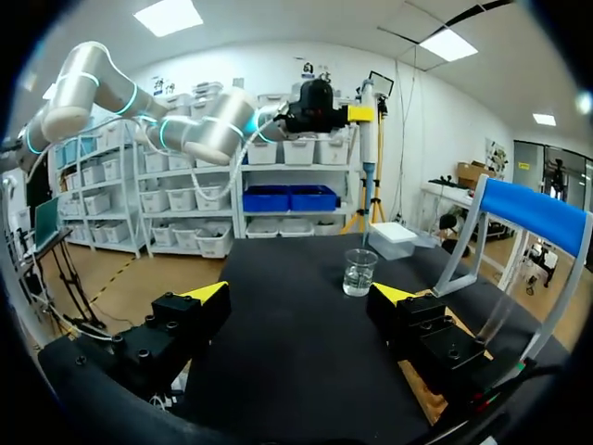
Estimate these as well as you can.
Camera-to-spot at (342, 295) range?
0.37 m
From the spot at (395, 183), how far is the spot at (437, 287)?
2.37 m
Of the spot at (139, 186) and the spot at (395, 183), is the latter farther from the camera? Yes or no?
yes
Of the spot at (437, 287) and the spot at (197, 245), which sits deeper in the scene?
the spot at (197, 245)
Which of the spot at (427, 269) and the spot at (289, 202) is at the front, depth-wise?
the spot at (427, 269)
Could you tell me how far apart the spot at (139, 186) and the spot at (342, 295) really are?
2.23 m
